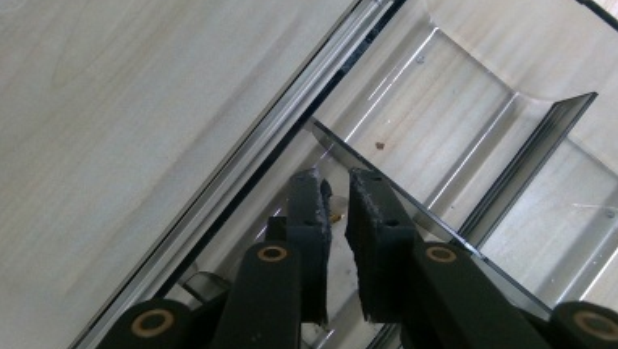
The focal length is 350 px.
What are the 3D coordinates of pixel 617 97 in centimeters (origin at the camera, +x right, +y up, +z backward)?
(11.6, 2.9, -13.3)

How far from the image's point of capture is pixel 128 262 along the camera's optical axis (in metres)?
0.121

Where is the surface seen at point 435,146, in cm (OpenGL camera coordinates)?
(4.6, 1.0, -12.8)

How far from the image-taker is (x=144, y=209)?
0.123 meters

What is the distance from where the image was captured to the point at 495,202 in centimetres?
12.8

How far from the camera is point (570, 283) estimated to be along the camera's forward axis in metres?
0.130

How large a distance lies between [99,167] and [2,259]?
0.152 ft

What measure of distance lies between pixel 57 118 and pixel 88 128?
0.011 m

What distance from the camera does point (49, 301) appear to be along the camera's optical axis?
0.120 meters

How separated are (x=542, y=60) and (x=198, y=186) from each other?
13.5 centimetres

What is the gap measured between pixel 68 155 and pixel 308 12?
100 mm

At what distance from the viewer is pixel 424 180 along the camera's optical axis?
128mm

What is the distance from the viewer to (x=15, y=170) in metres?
0.121

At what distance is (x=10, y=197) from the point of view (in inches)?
4.77

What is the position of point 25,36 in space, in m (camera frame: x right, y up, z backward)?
(-0.101, 0.049, -0.123)

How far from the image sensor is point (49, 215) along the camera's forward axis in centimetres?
12.2

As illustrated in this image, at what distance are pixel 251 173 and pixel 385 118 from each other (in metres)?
0.065

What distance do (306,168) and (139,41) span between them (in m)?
0.076
